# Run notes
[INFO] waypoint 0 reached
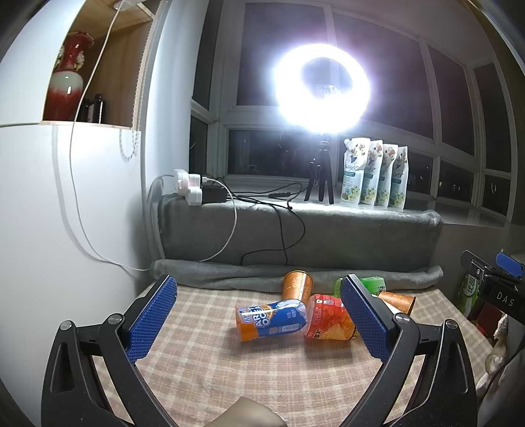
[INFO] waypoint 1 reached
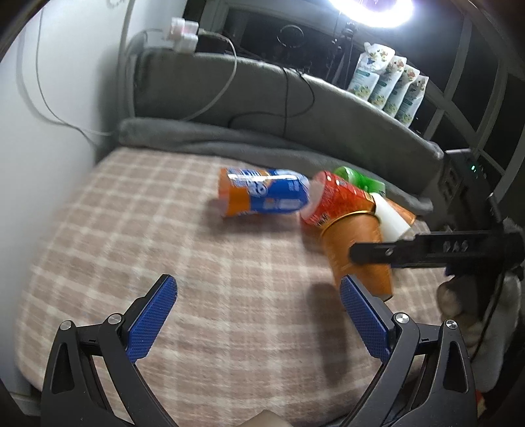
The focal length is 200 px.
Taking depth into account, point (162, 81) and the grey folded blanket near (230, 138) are 7.8 inches apart.
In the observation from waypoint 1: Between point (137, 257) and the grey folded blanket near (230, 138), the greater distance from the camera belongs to the grey folded blanket near (230, 138).
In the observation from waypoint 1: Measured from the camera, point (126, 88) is 11.8 inches away.
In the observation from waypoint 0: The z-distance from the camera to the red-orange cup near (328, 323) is 11.4 inches.
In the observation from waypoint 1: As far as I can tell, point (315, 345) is 7.1 inches from the camera.
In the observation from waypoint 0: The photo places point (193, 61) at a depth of 24.4 inches.
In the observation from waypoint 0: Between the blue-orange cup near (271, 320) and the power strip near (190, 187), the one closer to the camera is the blue-orange cup.
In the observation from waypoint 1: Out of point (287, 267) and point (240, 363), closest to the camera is point (240, 363).
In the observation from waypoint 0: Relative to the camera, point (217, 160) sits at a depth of 46.4 inches.
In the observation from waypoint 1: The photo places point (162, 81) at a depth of 12.1 inches.
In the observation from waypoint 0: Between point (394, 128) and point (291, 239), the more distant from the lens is point (394, 128).
